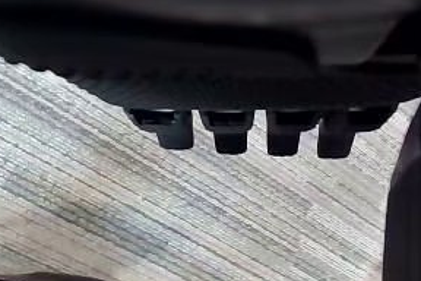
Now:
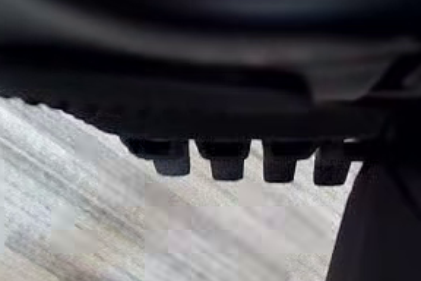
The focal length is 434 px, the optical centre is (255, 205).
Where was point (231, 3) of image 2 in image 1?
moved
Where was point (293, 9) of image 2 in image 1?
moved
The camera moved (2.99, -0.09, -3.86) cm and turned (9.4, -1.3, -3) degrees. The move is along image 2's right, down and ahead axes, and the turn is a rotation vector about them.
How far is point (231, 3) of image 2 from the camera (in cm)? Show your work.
Match in image 1: it moved, so can't triangulate
Estimated depth ≈ 4.5 cm
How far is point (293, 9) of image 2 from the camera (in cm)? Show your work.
Match in image 1: it moved, so can't triangulate
Estimated depth ≈ 4.5 cm
